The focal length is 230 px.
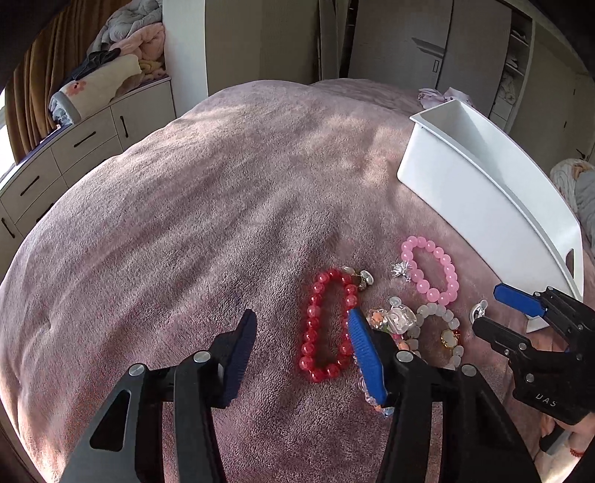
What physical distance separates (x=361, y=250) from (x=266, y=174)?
0.128 meters

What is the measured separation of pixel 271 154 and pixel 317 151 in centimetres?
5.6

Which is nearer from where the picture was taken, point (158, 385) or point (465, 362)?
point (158, 385)

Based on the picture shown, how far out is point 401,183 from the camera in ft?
0.868

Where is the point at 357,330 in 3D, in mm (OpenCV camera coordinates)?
(28, 36, 104)

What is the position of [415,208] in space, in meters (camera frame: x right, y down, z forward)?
(0.137, -0.057, 0.243)

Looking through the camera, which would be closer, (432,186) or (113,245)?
(113,245)

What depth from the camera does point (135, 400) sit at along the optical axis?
4.7cm

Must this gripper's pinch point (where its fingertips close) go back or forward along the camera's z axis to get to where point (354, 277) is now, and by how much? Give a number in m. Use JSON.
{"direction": "forward", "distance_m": 0.048}

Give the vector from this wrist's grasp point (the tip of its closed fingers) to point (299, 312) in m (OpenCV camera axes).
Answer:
(0.000, 0.003, 0.023)

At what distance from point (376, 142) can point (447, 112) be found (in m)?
0.121

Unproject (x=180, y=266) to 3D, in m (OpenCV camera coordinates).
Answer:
(-0.090, 0.008, 0.157)

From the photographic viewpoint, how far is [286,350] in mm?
135

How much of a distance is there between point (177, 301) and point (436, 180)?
0.277 m

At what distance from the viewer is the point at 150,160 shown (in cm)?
22.2

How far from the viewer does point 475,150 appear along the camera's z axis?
0.829ft

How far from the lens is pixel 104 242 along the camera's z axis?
15.2cm

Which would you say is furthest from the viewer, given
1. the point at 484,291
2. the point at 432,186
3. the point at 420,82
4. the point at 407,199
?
the point at 420,82

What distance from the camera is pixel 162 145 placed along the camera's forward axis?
24.8 centimetres

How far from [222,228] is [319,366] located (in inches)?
5.25

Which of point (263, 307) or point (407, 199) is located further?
point (407, 199)

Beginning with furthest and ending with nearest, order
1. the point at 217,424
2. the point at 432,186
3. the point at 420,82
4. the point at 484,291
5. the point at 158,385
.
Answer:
the point at 420,82 → the point at 432,186 → the point at 484,291 → the point at 217,424 → the point at 158,385

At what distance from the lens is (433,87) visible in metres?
1.449

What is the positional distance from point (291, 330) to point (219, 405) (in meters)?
0.085

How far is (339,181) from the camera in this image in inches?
9.56

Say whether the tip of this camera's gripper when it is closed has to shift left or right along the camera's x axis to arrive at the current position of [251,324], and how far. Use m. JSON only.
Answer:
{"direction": "left", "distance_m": 0.023}

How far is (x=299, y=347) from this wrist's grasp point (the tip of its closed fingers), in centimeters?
2.5
